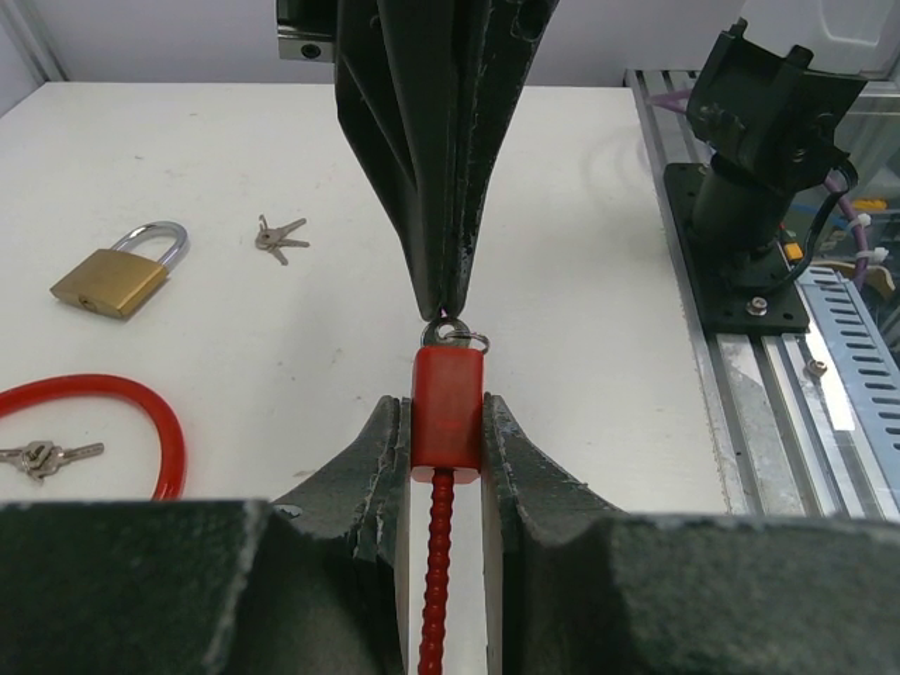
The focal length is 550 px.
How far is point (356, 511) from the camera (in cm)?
7.4
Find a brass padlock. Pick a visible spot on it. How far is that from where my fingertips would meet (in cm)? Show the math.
Where the fingertips would meet: pixel (451, 409), depth ≈ 14.9 cm
Brass padlock: pixel (110, 284), depth ≈ 40.0 cm
Forward = object depth - fingertip depth = 40.0 - 14.9 = 25.1 cm
Right of the fingertips ≈ -24.9 cm
Down from the fingertips ≈ -6.1 cm
Total distance = sqrt(forward^2 + right^2 + down^2) = sqrt(25.1^2 + (-24.9)^2 + (-6.1)^2) = 35.9 cm
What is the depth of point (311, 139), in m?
0.554
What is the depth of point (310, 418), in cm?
33.8
